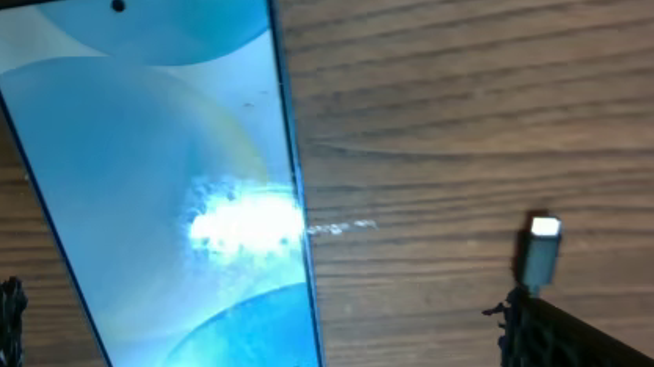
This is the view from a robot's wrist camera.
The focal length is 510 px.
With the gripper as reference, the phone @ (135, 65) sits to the left.
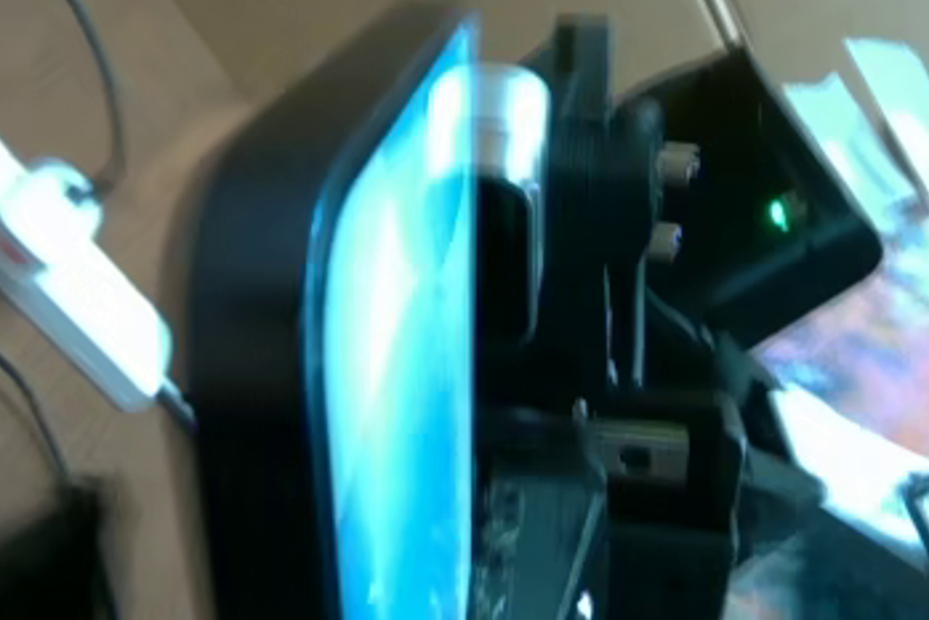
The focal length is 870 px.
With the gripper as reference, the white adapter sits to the left.
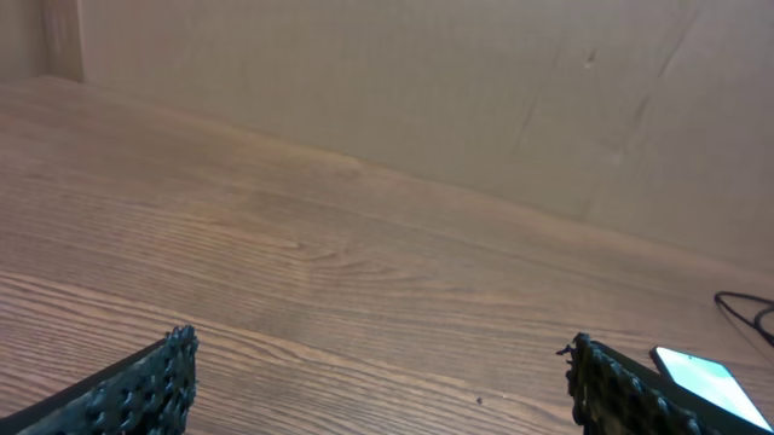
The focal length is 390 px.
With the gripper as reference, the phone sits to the right.
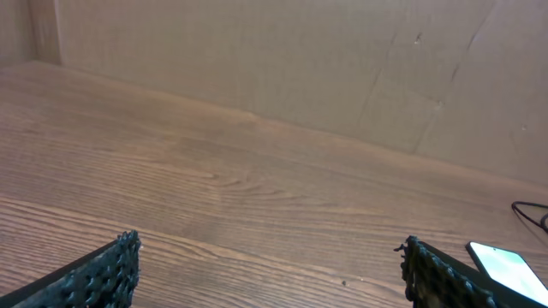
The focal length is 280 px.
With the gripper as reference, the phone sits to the right.
